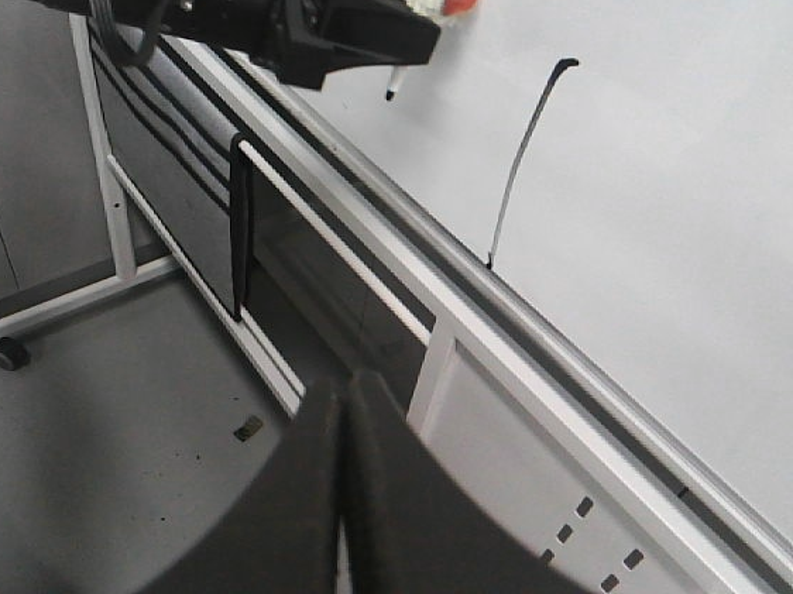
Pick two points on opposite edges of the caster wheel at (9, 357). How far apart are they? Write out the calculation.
Actual size ~ 6.5 cm
Edge pixels: (0, 338), (16, 370)
Size in pixels = sqrt((16 - 0)**2 + (370 - 338)**2) = 36 px
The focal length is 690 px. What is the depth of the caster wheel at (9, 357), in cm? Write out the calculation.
Depth = focal length * actual size / size in pixels = 690 * 6.5 / 36 = 124.6 cm
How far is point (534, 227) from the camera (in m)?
0.388
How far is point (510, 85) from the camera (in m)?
0.365
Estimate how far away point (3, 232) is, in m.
1.165
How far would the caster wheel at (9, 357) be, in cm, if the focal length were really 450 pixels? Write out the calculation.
Depth = focal length * actual size / size in pixels = 450 * 6.5 / 36 = 81.2 cm
